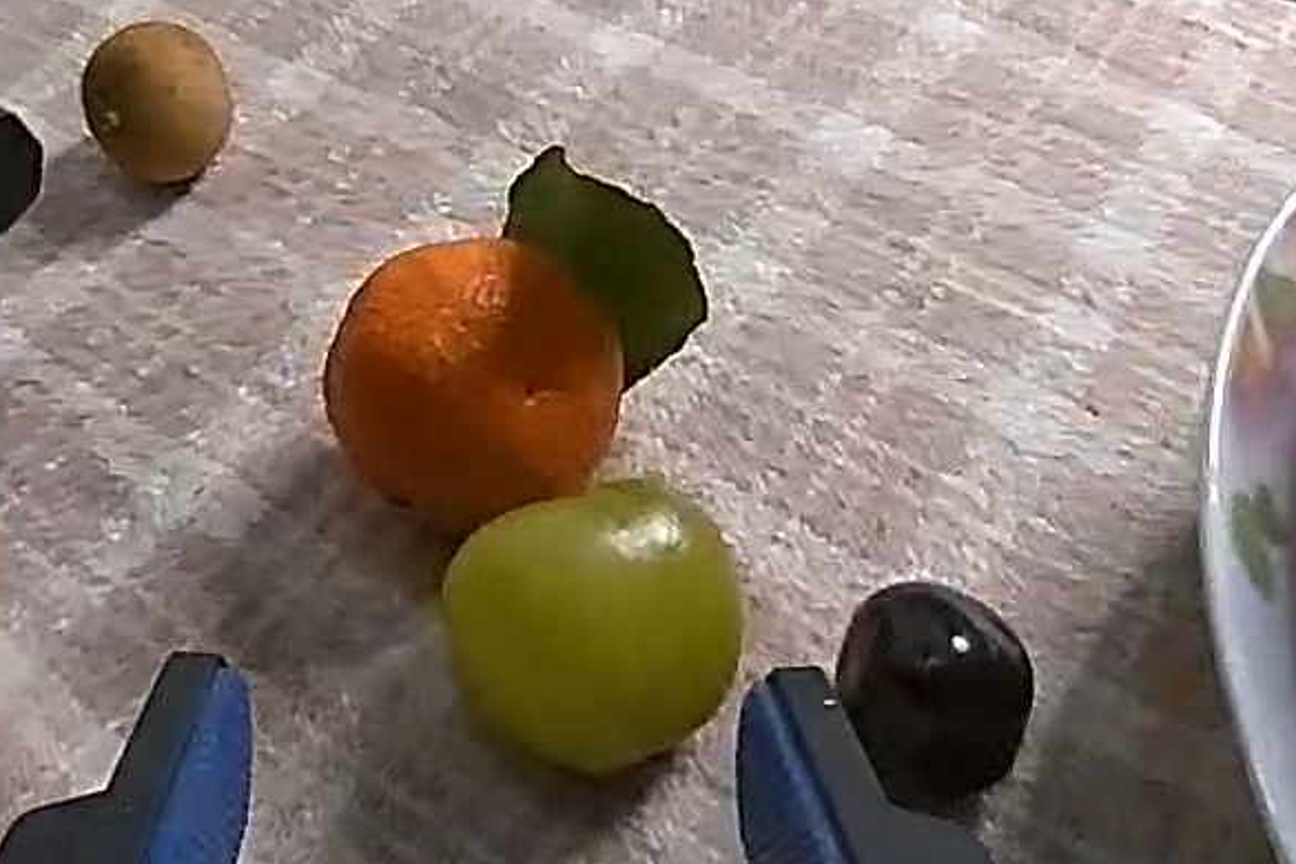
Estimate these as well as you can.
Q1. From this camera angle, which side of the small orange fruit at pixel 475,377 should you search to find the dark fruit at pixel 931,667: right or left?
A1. right

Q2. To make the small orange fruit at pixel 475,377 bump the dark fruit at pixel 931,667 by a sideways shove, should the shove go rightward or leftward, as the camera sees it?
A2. rightward

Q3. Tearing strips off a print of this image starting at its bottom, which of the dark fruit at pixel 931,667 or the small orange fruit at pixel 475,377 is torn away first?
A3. the dark fruit

